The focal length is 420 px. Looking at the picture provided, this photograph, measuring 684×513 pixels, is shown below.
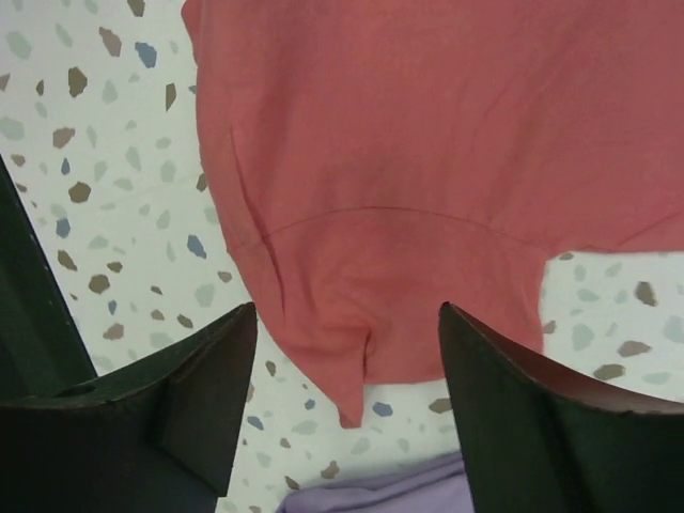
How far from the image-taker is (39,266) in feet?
1.07

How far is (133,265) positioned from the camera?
12.55 inches

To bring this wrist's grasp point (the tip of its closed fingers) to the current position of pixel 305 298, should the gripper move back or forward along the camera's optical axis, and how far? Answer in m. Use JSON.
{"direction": "forward", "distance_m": 0.158}

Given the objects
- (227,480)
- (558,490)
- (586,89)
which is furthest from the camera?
(586,89)

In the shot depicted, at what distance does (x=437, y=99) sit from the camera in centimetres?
26.9

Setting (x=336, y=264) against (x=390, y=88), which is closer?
(x=390, y=88)

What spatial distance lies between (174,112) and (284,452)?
273mm

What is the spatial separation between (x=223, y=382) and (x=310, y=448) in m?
0.26

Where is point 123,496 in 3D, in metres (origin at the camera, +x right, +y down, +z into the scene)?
(-0.037, 0.037, 0.067)

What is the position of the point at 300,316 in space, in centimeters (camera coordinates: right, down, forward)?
(-3.6, 3.9, 30.9)

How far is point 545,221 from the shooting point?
27.8 centimetres

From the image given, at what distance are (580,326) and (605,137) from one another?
0.416ft

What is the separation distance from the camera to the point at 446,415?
1.043ft

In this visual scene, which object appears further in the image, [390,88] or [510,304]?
[510,304]

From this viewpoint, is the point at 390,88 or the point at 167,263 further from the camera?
the point at 167,263

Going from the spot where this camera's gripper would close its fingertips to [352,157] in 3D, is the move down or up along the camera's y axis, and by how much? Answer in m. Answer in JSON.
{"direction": "up", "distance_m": 0.089}

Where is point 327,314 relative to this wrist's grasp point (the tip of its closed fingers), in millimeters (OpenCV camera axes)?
(-16, 20, 160)

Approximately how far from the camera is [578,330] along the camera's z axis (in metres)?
0.29

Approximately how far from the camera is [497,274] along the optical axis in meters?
0.29

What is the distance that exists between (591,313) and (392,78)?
20.8 cm

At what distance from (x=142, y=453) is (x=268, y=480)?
0.32 meters

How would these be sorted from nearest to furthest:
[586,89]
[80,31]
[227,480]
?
1. [227,480]
2. [586,89]
3. [80,31]

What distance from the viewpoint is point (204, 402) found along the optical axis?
95mm

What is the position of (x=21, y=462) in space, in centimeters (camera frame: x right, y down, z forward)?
(-3.8, 2.3, 4.8)

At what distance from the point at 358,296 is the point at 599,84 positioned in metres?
0.20

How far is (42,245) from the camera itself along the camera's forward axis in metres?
0.32

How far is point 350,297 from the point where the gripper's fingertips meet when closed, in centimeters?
15.6
